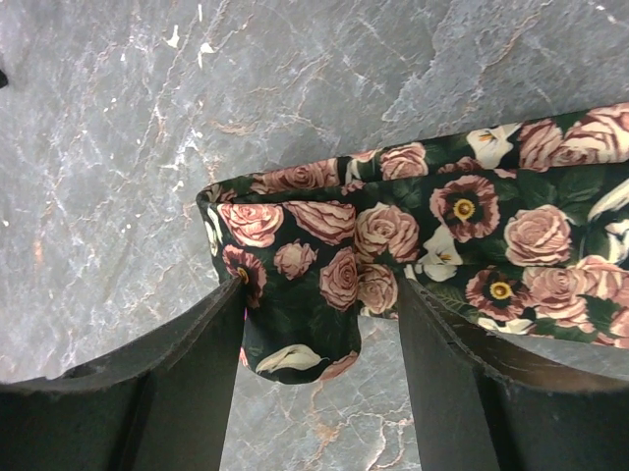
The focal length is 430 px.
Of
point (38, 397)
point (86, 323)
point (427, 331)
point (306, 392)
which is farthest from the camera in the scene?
point (86, 323)

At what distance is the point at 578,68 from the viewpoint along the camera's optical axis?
0.414ft

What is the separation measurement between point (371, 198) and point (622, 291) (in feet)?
0.28

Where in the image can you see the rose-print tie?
(514, 226)

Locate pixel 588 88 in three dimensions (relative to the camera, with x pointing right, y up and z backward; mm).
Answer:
(83, 45, -126)

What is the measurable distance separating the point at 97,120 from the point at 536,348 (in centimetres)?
27.5

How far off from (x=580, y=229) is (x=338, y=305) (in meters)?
0.08

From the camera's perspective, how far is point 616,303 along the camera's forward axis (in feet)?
0.41

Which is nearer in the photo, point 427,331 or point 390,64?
point 427,331

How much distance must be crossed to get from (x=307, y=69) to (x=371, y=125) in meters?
0.04

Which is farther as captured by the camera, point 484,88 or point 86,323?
point 86,323

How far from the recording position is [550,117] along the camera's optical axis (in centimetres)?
13.0

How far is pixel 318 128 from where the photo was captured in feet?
0.60

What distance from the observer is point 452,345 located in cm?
8.7

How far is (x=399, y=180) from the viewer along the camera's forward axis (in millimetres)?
158

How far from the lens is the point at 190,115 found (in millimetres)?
225

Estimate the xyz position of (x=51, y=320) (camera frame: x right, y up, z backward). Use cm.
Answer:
(-22.0, -7.1, -35.9)

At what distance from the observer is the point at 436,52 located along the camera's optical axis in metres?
0.15
